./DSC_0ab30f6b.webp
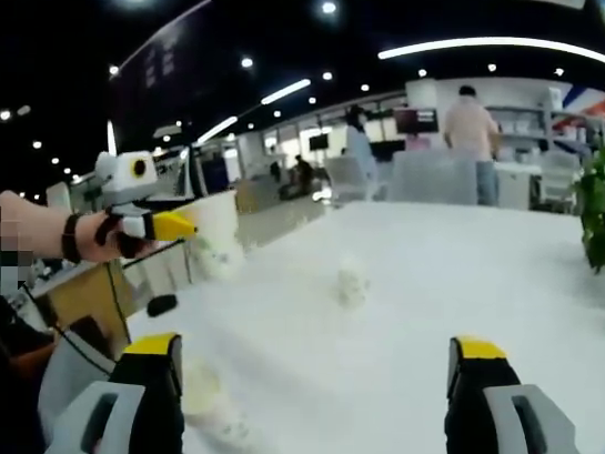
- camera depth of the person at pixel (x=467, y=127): 5.6 feet.
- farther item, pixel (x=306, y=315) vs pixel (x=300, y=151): Pixel (x=300, y=151).
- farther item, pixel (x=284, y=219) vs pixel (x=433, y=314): Pixel (x=284, y=219).
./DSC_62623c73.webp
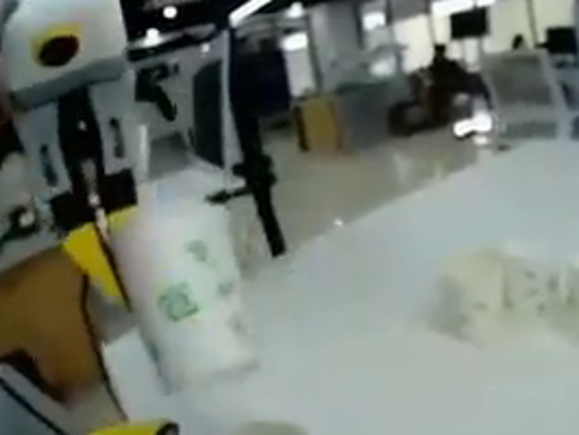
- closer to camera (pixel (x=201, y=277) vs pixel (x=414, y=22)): Pixel (x=201, y=277).
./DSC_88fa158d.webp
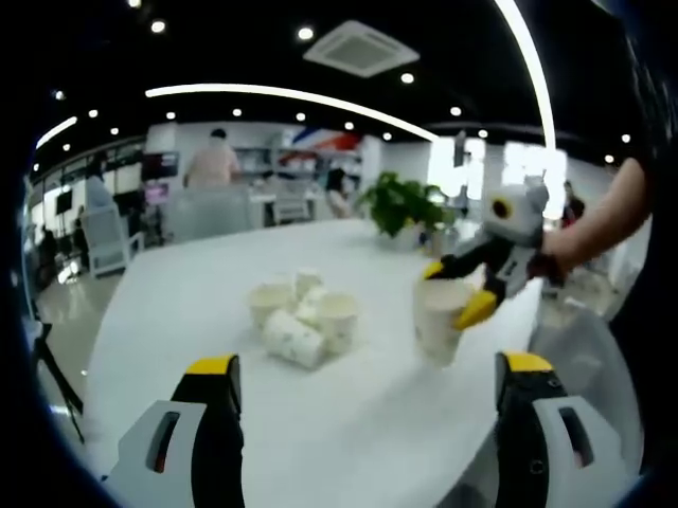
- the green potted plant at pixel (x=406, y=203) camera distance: 2.6 feet.
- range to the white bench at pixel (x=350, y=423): 0.7 feet.
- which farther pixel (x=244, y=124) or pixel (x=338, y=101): Pixel (x=244, y=124).
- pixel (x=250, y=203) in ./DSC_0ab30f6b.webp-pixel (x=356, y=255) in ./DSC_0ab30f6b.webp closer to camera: Pixel (x=356, y=255) in ./DSC_0ab30f6b.webp.
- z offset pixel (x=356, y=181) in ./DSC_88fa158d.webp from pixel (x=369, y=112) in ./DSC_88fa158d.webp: 7.4 feet.
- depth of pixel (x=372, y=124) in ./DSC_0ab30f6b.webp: 17.1 feet.
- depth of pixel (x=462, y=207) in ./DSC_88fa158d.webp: 7.1 feet.
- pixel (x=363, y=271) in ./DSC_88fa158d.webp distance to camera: 2.2 feet.
